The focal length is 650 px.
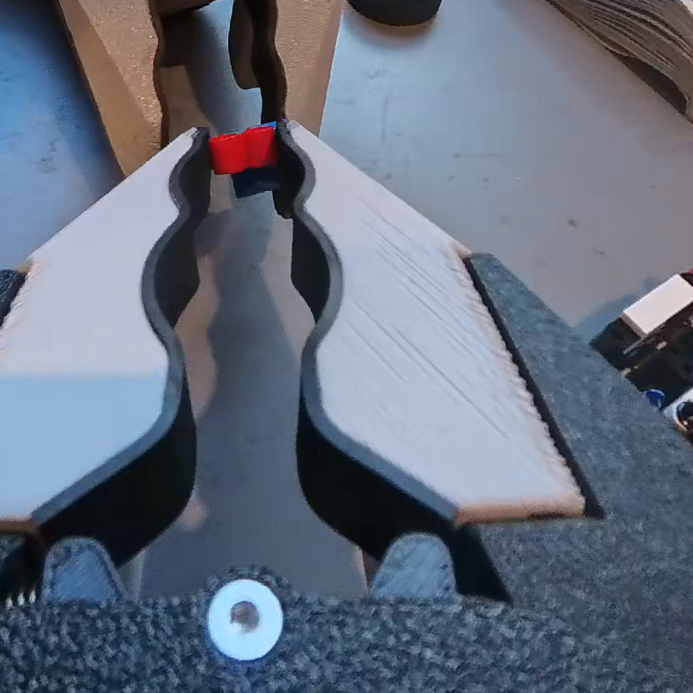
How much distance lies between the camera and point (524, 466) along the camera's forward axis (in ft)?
0.25

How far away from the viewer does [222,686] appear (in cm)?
5.4

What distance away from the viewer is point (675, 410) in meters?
0.19

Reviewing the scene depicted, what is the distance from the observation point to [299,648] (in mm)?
57

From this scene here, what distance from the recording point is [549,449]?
0.255ft

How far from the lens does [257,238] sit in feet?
0.69
